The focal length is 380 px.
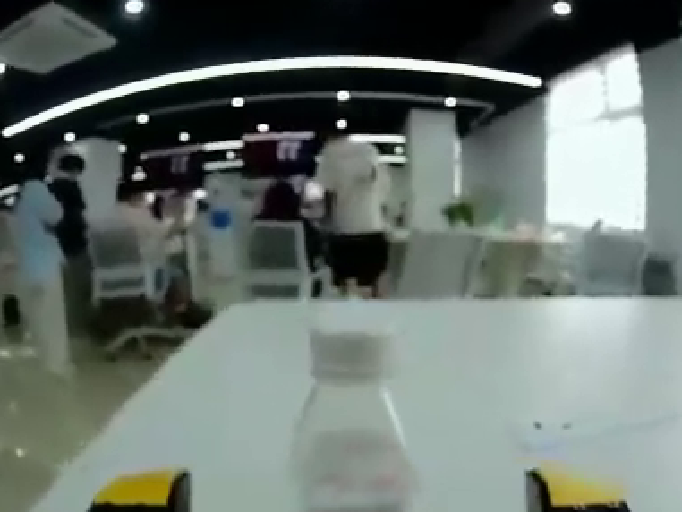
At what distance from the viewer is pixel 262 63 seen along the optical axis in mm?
3568

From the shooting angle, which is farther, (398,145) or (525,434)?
(398,145)

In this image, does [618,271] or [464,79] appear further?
[464,79]

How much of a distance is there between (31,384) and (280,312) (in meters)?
2.656

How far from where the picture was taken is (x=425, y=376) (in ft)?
1.528

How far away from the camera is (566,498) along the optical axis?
6.8 centimetres

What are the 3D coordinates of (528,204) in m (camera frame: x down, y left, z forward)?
(-0.732, -2.414, 4.490)

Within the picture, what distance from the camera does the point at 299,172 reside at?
3.004 meters

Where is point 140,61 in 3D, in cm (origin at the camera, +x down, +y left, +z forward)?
(-221.6, 217.6, 336.5)

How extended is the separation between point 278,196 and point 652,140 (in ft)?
9.876

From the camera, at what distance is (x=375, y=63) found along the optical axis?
3.623 m

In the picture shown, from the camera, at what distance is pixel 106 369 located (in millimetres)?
2377

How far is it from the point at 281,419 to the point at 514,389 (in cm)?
28.2

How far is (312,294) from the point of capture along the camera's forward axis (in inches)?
89.17

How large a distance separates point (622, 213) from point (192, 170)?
12.394ft

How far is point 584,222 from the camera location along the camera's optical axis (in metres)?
3.324

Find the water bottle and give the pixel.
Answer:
(349, 477)

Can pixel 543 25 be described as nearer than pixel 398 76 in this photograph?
Yes
